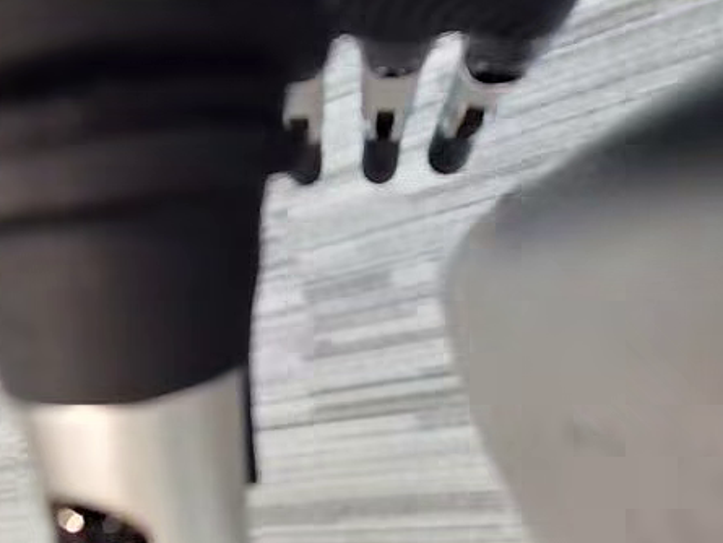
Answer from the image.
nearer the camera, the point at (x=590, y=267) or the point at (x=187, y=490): The point at (x=187, y=490).
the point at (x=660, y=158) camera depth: 10 cm.
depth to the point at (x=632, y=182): 10 cm.
